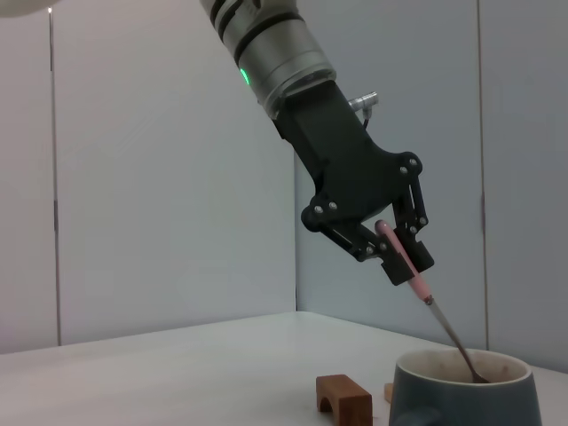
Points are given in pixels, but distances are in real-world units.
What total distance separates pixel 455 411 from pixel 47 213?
67.2 cm

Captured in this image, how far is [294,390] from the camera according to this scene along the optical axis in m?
0.553

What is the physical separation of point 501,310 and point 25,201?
2.140ft

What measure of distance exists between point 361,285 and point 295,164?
271 millimetres

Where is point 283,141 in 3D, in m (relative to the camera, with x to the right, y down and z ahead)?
(-0.012, -0.135, 0.995)

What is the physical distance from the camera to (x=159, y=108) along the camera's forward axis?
0.865 metres

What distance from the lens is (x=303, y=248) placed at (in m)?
0.999

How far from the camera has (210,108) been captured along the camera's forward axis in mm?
915

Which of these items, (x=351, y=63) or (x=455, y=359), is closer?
(x=455, y=359)

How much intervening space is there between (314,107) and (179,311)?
62.1cm

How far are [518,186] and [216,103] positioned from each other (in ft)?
1.668

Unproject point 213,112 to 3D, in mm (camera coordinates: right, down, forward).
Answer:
(-131, -174, 918)

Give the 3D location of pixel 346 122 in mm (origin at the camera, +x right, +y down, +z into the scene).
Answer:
(35, -57, 337)

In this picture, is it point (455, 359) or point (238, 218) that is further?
point (238, 218)

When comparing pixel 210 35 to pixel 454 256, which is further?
pixel 210 35

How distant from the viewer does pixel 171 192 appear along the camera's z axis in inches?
34.48

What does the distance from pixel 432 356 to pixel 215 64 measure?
0.717 metres

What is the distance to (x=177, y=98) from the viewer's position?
88.2cm

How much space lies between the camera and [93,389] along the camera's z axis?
56.7 cm

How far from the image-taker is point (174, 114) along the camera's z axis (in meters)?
0.879

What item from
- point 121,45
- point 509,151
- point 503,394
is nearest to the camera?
point 503,394

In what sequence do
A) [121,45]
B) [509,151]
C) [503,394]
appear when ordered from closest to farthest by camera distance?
[503,394]
[509,151]
[121,45]

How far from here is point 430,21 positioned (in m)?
0.746
